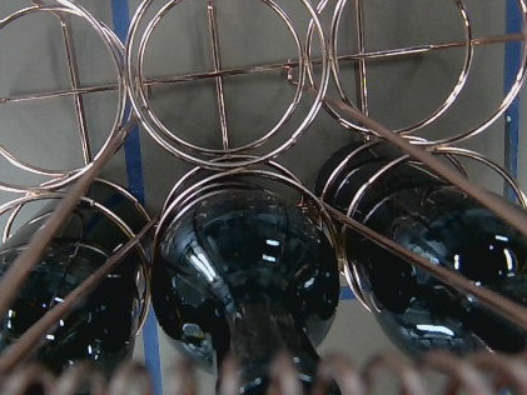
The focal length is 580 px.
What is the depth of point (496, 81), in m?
0.357
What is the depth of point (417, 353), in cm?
22.4
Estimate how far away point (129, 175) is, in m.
0.366
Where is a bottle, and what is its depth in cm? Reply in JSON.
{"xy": [212, 268], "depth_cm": 19.9}
